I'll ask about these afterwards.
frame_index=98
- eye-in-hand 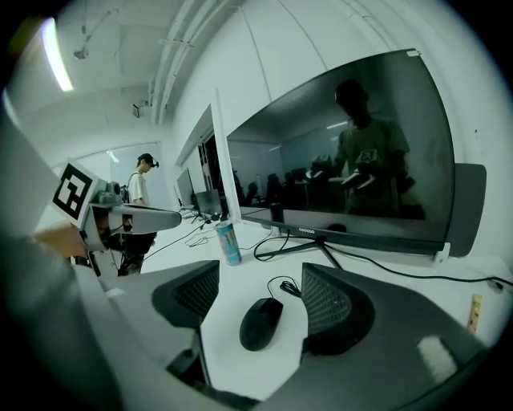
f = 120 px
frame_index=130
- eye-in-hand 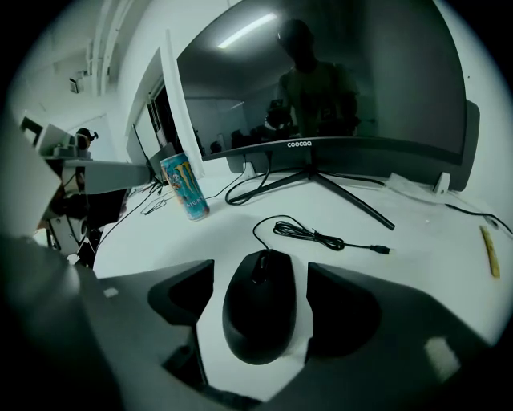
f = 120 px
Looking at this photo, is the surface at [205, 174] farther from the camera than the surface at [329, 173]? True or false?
True.
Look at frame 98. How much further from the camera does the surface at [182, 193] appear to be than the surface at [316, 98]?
~1048 millimeters.
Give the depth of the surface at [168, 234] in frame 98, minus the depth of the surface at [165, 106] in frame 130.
-147 millimeters.
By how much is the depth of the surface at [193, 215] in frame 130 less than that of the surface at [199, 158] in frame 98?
1436 millimeters.
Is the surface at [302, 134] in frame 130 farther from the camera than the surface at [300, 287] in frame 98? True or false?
False.
